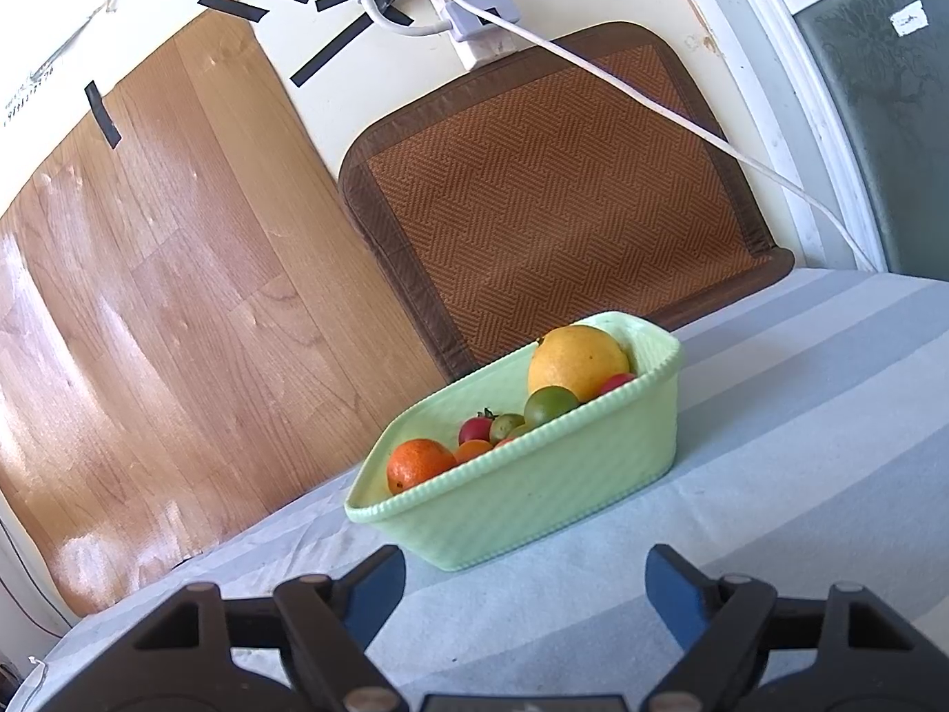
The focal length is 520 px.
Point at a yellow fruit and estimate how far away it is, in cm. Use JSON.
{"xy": [578, 358], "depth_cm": 28.2}
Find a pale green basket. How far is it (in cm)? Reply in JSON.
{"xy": [601, 451], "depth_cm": 20.8}
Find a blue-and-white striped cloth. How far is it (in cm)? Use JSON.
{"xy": [885, 433], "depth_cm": 16.9}
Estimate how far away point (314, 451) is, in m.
0.543
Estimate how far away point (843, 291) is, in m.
0.311
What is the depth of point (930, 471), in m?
0.139
